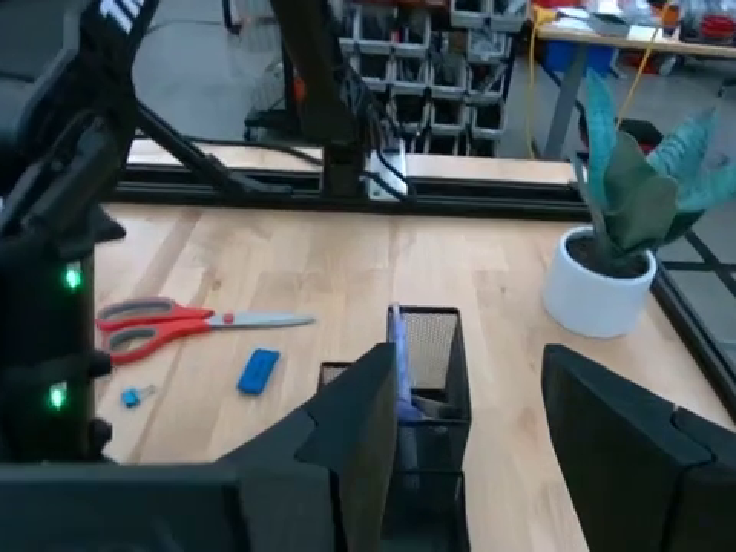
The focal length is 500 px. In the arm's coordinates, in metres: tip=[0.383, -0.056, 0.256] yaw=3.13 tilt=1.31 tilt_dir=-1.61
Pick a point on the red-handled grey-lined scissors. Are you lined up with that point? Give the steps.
Red-handled grey-lined scissors: pixel (152, 321)
Where the gripper would land if lowered vertically: below the image
Gap right in the image ≈ -0.235 m
Gap up in the image ≈ 0.262 m
Image right, in the arm's axes = (cos(yaw), sin(yaw)) = (cos(3.13), sin(3.13)) = (-1.000, 0.012)
Image up, in the arm's axes = (-sin(yaw), cos(yaw)) = (-0.012, -1.000)
Move = gap right × image right + gap up × image up = -0.235 × (-1.000, 0.012) + 0.262 × (-0.012, -1.000) = (0.232, -0.265) m
New position = tip + move = (0.383, -0.056) + (0.232, -0.265) = (0.615, -0.321) m
Distance to move = √(0.232² + (-0.265)²) = 0.352 m
Lined up (within 0.02 m)? 0.352 ≥ 0.02, so no
